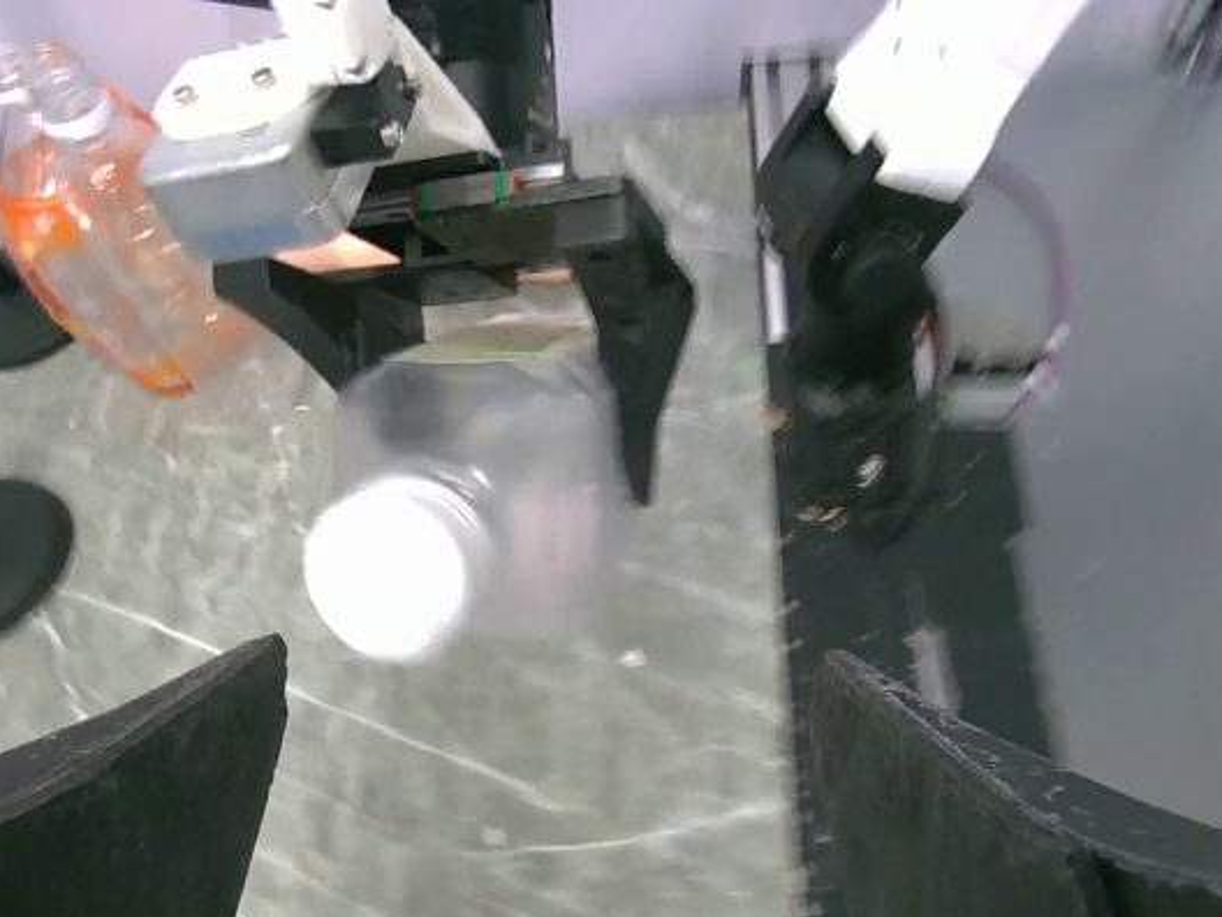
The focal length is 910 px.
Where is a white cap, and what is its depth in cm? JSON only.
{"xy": [399, 549], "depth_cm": 19.7}
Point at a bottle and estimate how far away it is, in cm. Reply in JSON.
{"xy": [128, 279], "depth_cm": 48.5}
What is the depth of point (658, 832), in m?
0.41
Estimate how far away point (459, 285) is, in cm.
30.8
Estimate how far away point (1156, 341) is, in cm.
49.9
